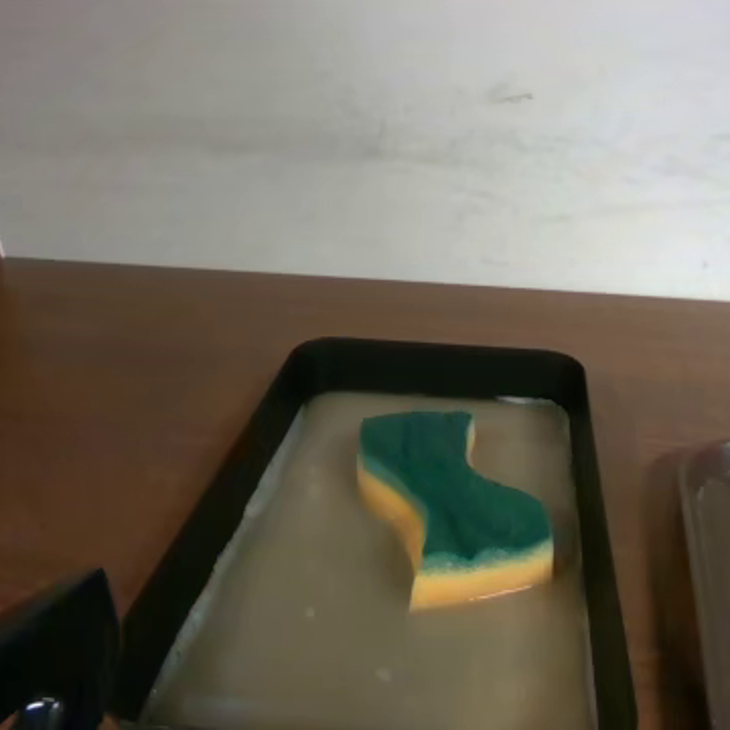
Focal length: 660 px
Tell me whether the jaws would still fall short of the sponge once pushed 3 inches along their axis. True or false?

true

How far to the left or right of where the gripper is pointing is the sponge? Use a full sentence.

The lateral shift required before the jaws line up with the sponge is 0.5 inches to the right.

